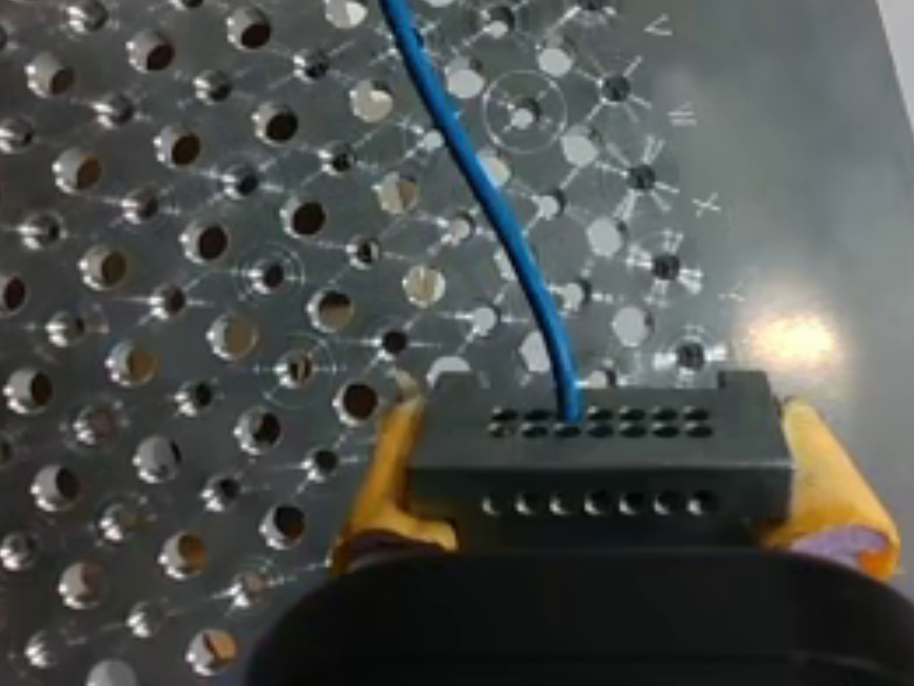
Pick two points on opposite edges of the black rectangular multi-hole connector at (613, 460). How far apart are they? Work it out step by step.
Real size ≈ 4.0 cm
Opposite edges: (410, 463), (789, 458)
Size in the image = √((789 − 410)² + (463 − 458)²) = 379 px
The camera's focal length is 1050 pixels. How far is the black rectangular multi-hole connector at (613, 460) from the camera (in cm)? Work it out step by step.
Distance from the camera = focal length × real size / size in the image = 1050 × 4.0 / 379 = 11.1 cm
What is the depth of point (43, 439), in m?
0.21
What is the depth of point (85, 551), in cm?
21.0
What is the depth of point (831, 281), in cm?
23.0
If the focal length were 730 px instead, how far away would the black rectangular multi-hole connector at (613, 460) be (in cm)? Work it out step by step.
Distance from the camera = focal length × real size / size in the image = 730 × 4.0 / 379 = 7.7 cm
